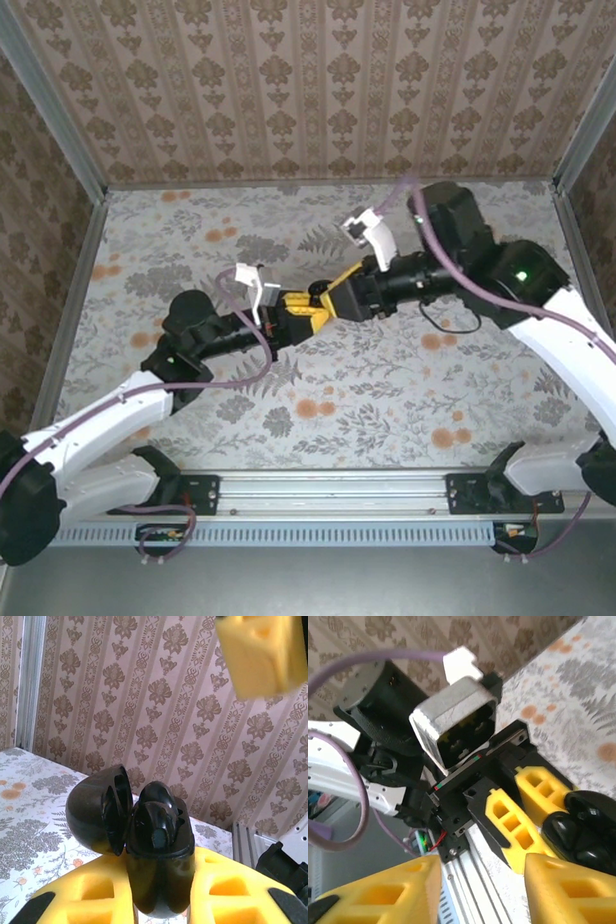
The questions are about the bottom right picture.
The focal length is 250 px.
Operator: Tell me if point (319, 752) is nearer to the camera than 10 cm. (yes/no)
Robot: no
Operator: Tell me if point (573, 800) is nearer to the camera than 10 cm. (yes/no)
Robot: no
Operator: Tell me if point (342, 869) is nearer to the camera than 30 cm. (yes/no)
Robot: no
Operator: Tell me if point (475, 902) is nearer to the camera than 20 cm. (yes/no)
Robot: no
